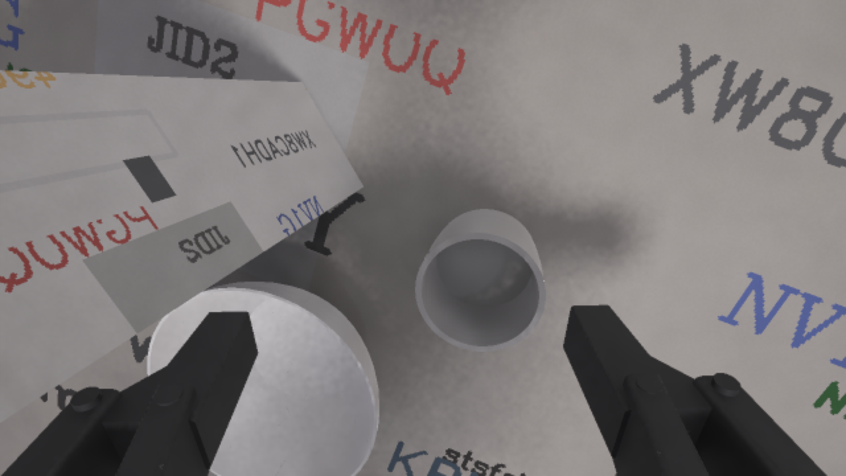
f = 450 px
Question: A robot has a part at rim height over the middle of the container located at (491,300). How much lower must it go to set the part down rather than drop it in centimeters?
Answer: 3cm

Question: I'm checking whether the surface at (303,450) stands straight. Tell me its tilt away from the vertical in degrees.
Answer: 28°

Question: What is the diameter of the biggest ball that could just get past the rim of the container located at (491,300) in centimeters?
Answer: 4cm

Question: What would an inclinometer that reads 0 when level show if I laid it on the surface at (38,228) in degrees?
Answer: 90°

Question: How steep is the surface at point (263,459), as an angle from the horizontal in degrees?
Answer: 68°

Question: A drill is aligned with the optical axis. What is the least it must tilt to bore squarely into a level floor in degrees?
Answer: 21°

